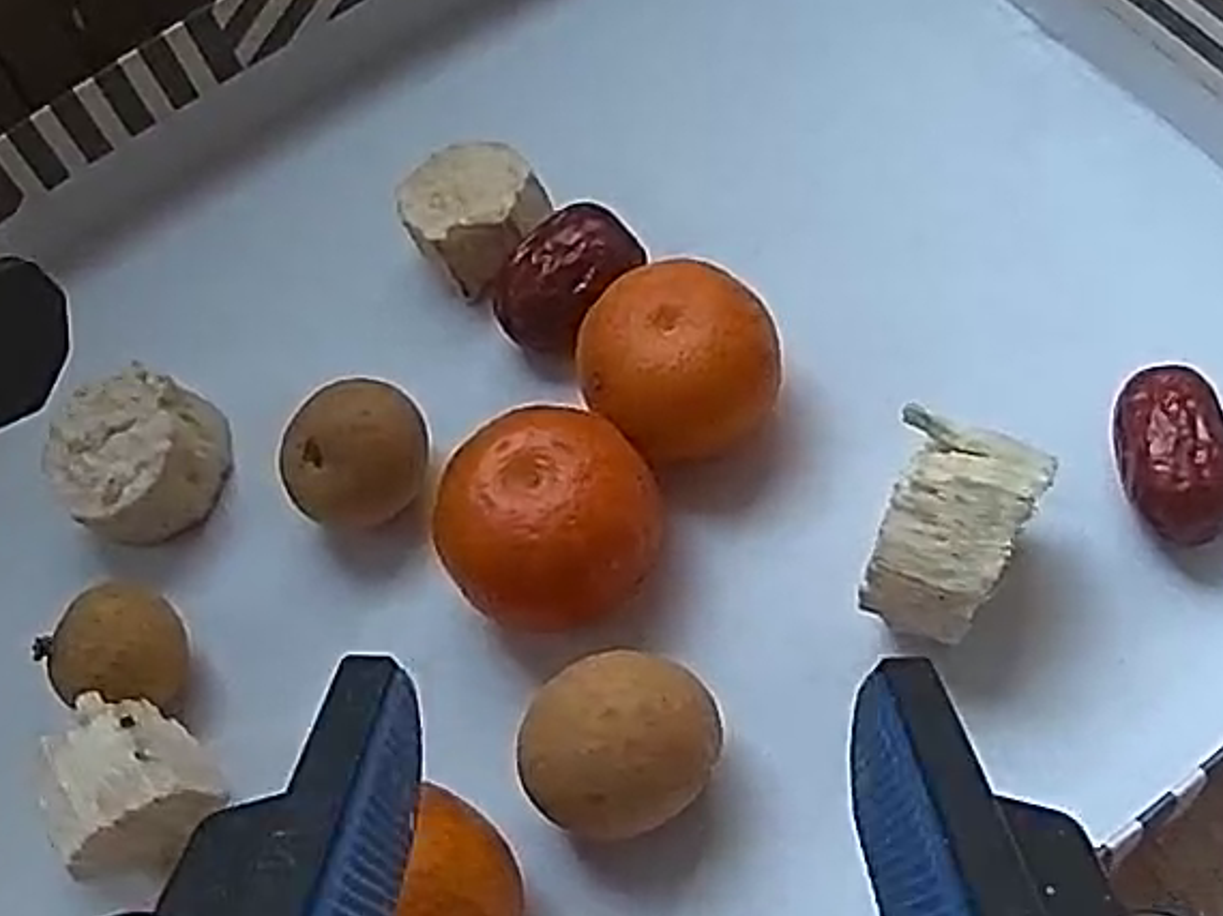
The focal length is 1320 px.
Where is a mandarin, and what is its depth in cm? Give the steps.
Pixel: (550, 509)
Endpoints: (467, 597), (626, 438)
Apparent size = sqrt((626 - 467)^2 + (597 - 438)^2) = 225 px
Physical size ≈ 3.3 cm
Distance from the camera = focal length * physical size / apparent size = 1320 * 3.3 / 225 = 19.4 cm
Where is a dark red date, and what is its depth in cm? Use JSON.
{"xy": [1181, 462], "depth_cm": 18.3}
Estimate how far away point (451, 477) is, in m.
0.196
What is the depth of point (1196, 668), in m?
0.181
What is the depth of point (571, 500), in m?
0.190
